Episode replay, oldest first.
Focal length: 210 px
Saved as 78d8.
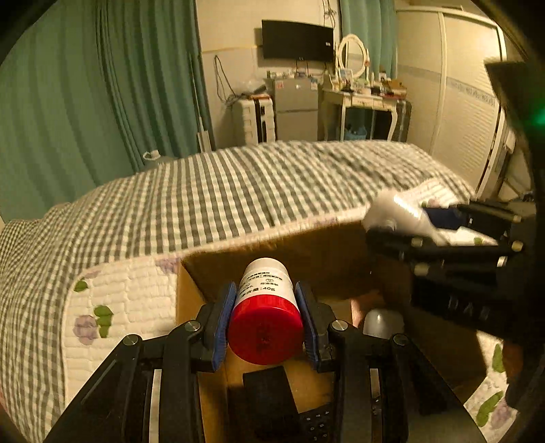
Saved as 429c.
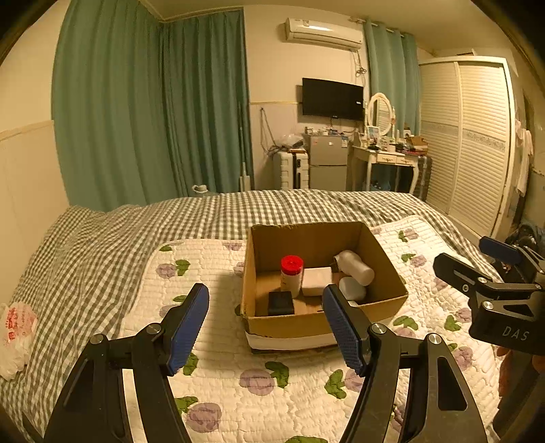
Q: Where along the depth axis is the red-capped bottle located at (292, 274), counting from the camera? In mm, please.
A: 325 millimeters
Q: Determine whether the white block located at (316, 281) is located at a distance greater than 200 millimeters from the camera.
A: yes
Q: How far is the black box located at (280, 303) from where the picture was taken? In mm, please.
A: 293 millimeters
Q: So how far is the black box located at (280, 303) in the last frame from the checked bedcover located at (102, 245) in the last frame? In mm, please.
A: 453 millimeters
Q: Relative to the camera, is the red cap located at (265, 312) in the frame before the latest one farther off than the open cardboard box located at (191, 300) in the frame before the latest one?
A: no
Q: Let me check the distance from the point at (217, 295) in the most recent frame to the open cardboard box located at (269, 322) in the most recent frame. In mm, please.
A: 164 millimeters
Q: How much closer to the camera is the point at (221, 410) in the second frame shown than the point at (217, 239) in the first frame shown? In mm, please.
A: 103 millimeters
